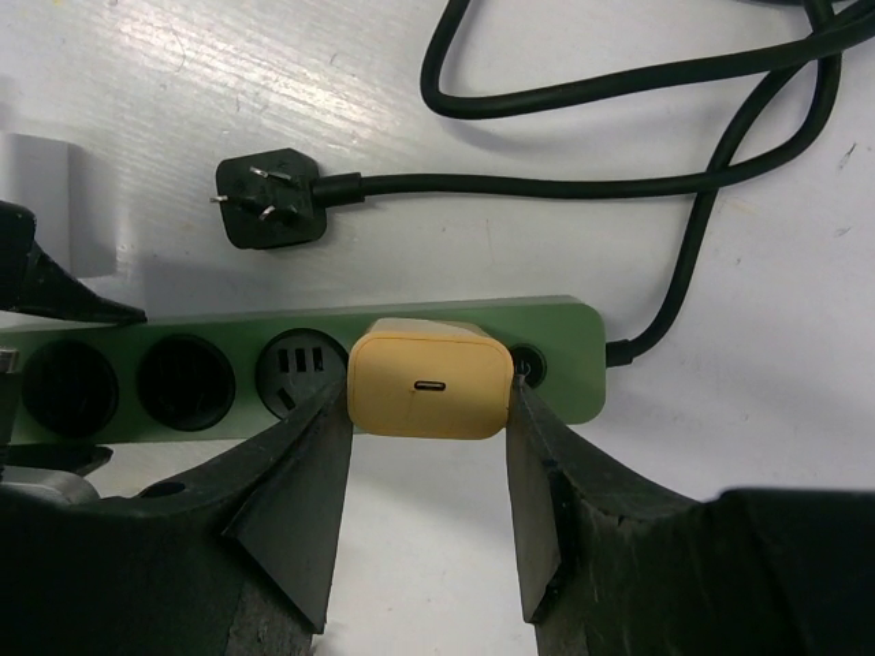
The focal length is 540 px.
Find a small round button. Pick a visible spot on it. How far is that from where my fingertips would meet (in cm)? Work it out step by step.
Where the fingertips would meet: at (429, 392), depth ≈ 14.9 cm
Small round button: at (529, 365), depth ≈ 19.6 cm
Forward = object depth - fingertip depth = 19.6 - 14.9 = 4.7 cm
Right of the fingertips ≈ 3.5 cm
Down from the fingertips ≈ -0.4 cm
Distance = √(forward² + right² + down²) = √(4.7² + 3.5² + (-0.4)²) = 5.9 cm
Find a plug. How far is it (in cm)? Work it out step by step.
Position in the image: (265, 187)
Opposite edges: (259, 153), (276, 247)
Span in pixels = √((276 - 259)² + (247 - 153)²) = 96 px
Physical span ≈ 3.4 cm
Distance = focal length · physical span / span in pixels = 540 · 3.4 / 96 = 19.1 cm
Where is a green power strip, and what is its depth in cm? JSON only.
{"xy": [557, 324], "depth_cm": 19.5}
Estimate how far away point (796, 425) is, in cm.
23.2
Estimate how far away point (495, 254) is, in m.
0.217
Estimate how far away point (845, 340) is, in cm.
22.4
